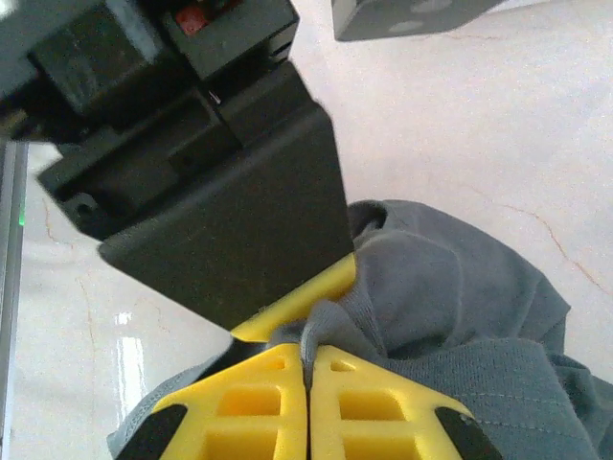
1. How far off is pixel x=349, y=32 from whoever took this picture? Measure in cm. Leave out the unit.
11.9
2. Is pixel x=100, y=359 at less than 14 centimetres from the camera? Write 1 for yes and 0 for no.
0
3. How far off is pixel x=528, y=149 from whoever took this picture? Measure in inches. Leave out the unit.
12.8
